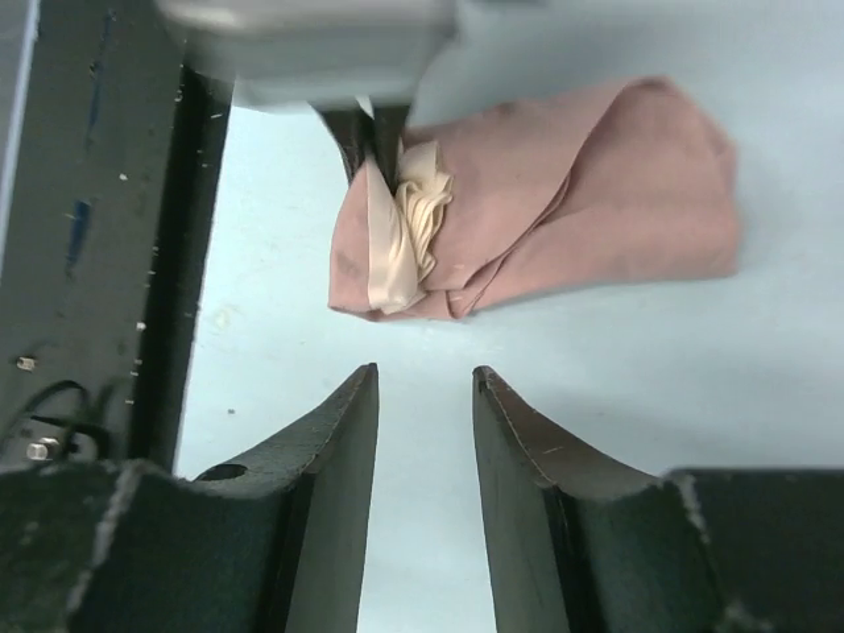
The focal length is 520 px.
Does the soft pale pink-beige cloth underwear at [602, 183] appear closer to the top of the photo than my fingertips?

yes

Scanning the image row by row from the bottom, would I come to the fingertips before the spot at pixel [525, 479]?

no

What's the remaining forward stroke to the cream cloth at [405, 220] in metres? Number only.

0.102

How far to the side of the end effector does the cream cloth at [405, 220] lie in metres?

left 0.009

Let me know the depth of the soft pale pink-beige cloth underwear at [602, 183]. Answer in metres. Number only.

0.217

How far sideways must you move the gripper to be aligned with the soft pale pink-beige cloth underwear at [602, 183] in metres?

right 0.075

